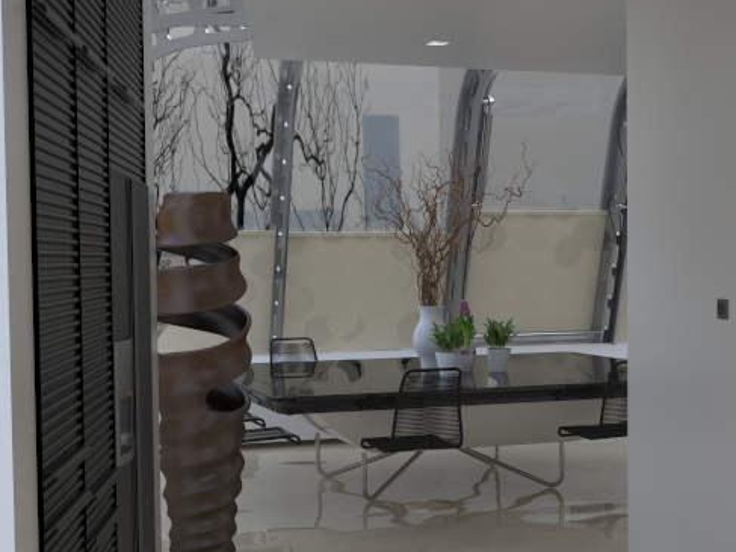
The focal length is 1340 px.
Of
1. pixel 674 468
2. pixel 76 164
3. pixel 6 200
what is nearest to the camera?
pixel 6 200

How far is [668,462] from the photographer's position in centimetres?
532

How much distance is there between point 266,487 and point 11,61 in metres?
6.30

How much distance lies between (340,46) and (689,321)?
440cm

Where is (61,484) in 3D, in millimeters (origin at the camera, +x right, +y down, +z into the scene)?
(-764, 522, 3390)

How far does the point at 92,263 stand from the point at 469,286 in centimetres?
790

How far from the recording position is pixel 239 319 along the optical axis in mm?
6468

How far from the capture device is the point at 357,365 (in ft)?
31.2

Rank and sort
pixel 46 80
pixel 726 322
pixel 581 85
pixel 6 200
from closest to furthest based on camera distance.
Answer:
pixel 6 200 < pixel 46 80 < pixel 726 322 < pixel 581 85

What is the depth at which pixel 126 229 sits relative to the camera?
183 inches

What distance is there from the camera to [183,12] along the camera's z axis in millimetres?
8839

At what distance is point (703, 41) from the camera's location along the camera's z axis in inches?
191

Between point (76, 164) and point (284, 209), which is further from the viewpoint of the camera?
point (284, 209)

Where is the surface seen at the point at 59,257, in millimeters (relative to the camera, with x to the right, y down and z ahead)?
(-772, -44, 3435)

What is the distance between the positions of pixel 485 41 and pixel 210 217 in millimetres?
3104

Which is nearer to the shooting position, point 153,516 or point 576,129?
point 153,516

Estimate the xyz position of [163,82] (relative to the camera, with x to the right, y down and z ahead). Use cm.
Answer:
(-155, -147, 1041)

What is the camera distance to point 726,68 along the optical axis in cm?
459

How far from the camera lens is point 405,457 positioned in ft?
33.4

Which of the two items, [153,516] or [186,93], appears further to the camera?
[186,93]

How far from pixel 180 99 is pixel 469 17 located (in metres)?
3.39

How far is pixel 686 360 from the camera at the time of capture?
507 centimetres

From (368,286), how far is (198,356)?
5311 millimetres
